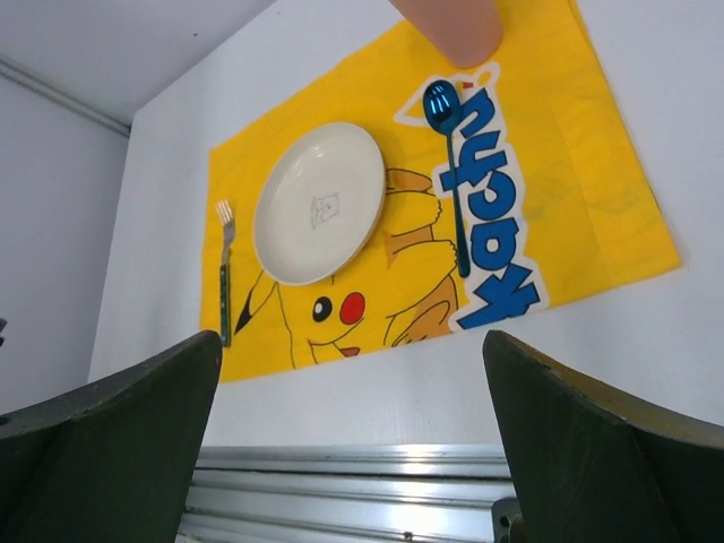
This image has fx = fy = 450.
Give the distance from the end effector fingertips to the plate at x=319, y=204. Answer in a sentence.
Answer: It measures 15.5 inches.
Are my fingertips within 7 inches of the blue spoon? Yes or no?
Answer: no
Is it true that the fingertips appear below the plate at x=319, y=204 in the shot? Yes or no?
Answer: Yes.
